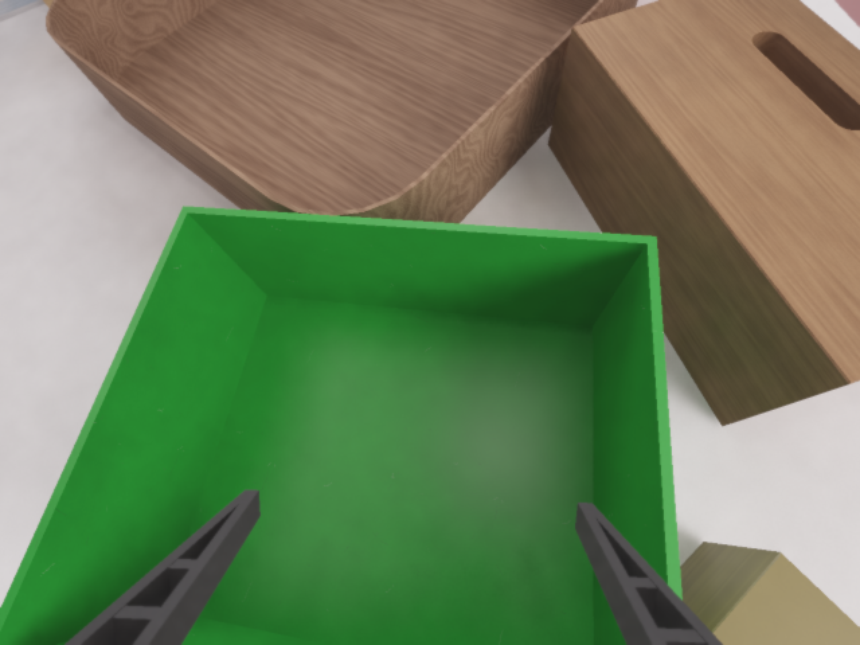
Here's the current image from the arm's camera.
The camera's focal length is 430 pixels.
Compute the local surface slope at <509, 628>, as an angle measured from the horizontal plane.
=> 0 degrees
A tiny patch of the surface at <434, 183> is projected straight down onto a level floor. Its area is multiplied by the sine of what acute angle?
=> 0 degrees
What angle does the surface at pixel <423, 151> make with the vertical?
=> 90 degrees
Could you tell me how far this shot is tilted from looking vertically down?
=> 24 degrees
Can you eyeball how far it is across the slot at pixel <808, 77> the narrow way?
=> 0.5 inches
